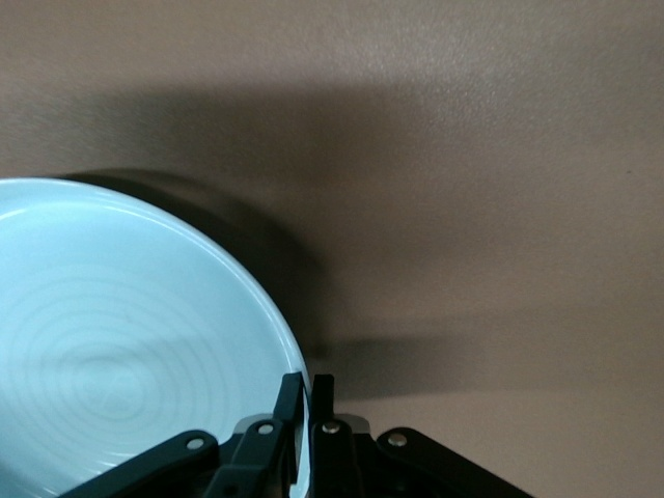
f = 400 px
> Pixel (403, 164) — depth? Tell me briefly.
In camera coordinates, pixel (403, 164) has a depth of 14.1 centimeters.
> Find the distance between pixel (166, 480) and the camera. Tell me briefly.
The camera sees pixel (166, 480) at a depth of 9.7 centimeters.
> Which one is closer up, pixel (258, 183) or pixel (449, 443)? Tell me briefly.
Between pixel (258, 183) and pixel (449, 443), the lens is nearest to pixel (258, 183).
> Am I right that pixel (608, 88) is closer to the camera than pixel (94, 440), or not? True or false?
True
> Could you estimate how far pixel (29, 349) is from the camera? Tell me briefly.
Measured from the camera, pixel (29, 349) is 17.5 centimeters away.
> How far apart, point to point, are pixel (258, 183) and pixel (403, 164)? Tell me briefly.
A string stretched from pixel (258, 183) to pixel (403, 164) would measure 5.2 centimeters.
